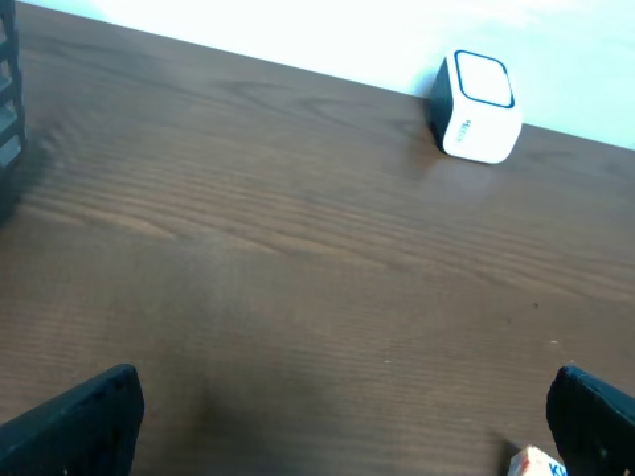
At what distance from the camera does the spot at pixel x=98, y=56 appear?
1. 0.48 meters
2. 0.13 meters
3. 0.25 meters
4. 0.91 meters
1.
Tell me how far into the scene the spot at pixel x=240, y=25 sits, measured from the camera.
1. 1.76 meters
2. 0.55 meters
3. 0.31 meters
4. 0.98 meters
2.
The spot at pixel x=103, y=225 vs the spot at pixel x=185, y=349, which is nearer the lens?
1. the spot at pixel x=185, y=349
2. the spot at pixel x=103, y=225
1.
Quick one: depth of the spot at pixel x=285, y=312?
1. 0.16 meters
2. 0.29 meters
2.
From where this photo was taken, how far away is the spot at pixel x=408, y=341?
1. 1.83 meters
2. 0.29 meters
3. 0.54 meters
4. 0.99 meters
2.
